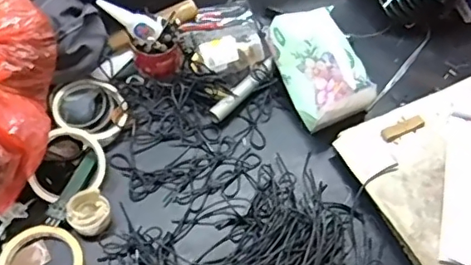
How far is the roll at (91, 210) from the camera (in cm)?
66.0
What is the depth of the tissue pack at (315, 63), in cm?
73.7
